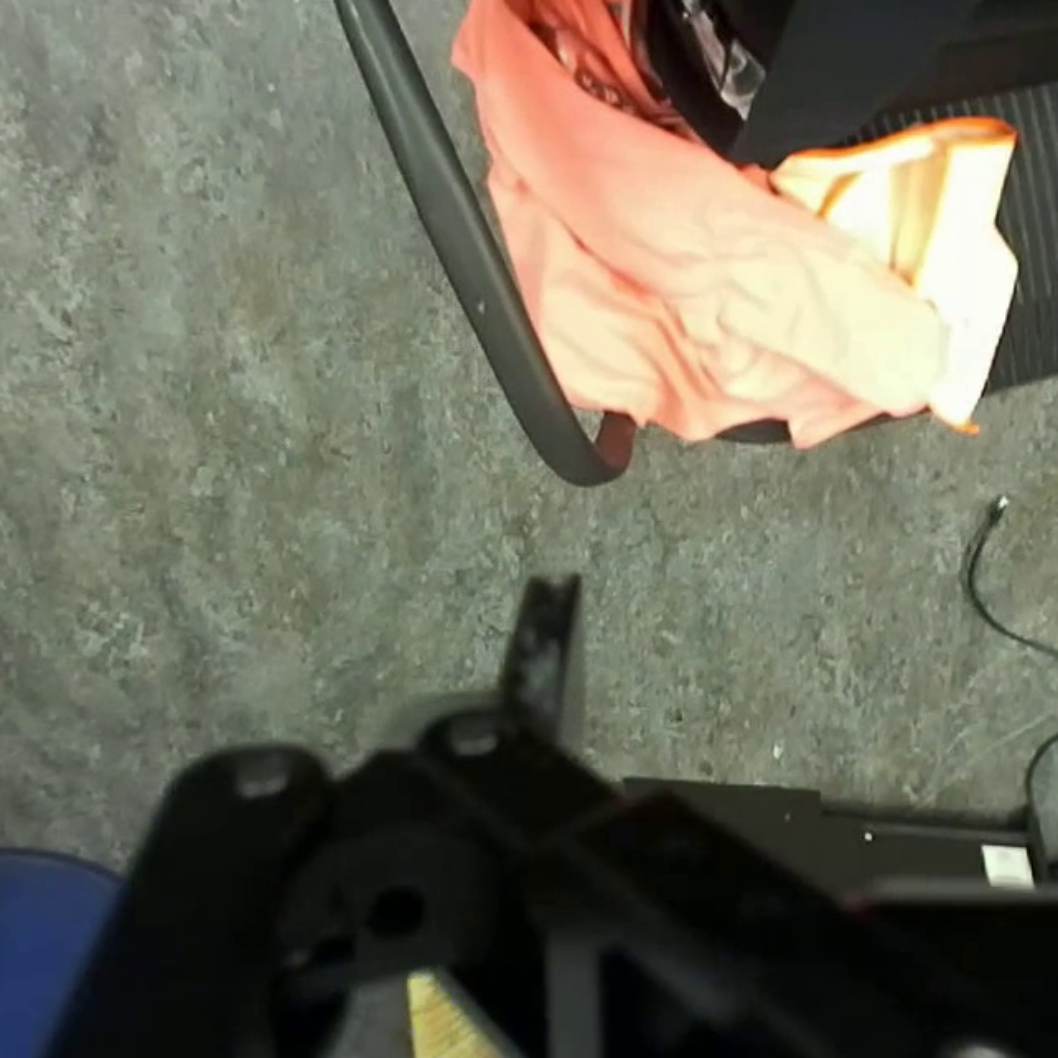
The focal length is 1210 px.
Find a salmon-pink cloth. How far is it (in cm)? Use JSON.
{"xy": [724, 313], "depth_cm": 82.3}
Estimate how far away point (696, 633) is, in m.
1.690
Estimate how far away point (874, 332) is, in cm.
83.4
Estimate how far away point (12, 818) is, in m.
2.000
